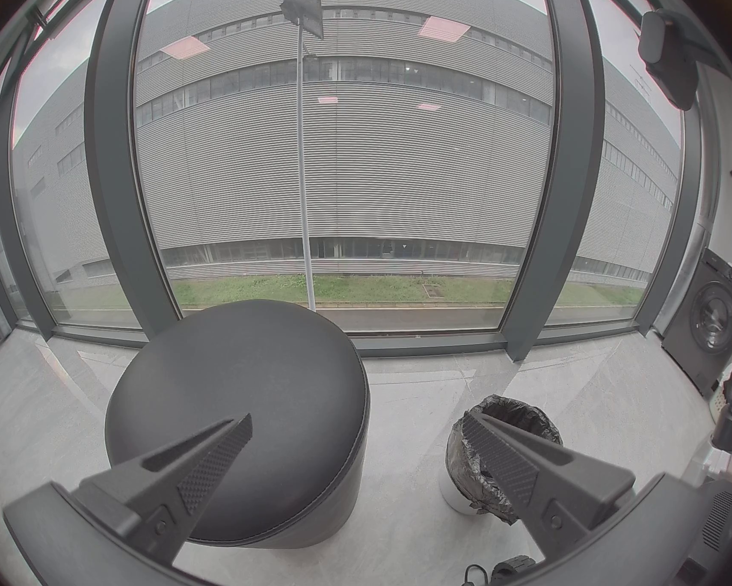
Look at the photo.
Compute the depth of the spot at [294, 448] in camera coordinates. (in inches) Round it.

About 6 in.

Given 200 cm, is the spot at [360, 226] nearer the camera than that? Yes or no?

Yes

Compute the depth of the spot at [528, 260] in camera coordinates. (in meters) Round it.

Estimated at 0.72 m.

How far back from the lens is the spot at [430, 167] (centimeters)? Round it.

Its depth is about 58 cm.

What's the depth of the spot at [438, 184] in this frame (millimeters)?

The spot at [438, 184] sits about 607 mm away.

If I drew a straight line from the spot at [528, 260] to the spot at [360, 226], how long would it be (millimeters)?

Close to 626 mm.

